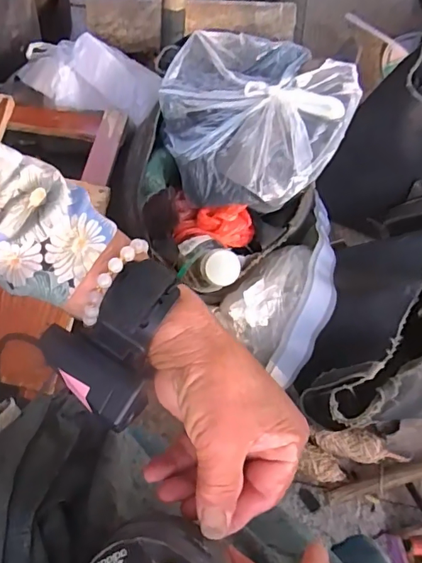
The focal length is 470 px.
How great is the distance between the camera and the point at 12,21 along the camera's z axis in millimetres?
717

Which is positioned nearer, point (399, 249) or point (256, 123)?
point (256, 123)

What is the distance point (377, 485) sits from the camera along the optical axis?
0.707m

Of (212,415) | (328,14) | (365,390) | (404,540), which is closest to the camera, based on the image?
(212,415)

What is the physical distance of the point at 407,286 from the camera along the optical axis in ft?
2.050

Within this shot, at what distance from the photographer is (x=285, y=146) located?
23.51 inches

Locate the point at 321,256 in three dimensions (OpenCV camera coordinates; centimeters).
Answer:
(14.3, -3.0, 67.6)

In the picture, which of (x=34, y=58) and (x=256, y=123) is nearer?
(x=256, y=123)

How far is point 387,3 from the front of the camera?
111.2 centimetres

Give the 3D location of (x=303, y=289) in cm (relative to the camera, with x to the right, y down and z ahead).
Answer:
(11.2, 1.4, 63.1)

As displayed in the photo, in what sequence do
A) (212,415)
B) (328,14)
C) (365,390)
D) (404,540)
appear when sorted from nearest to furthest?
(212,415) → (365,390) → (404,540) → (328,14)

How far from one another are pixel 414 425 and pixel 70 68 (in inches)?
29.14

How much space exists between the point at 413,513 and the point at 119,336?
2.101 ft

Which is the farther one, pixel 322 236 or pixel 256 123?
pixel 322 236

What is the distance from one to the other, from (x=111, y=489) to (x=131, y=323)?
0.436 feet

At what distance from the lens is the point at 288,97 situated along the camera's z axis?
0.609m

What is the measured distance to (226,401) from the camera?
0.238m

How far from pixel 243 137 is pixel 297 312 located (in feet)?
0.741

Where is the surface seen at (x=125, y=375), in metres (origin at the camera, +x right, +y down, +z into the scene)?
(-0.048, 0.052, 0.250)

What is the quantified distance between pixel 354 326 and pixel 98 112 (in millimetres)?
464

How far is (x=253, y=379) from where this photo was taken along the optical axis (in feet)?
0.799

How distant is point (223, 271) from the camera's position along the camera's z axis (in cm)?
50.3

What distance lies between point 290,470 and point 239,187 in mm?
394
